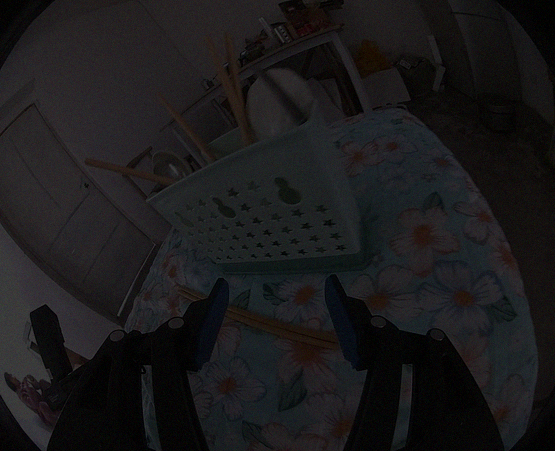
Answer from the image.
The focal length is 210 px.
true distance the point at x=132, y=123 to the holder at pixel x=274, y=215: 78 inches
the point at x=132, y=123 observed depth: 55 inches
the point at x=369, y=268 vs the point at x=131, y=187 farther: the point at x=131, y=187
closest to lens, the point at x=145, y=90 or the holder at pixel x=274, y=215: the holder at pixel x=274, y=215
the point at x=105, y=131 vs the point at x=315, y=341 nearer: the point at x=315, y=341
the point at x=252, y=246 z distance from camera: 8 inches
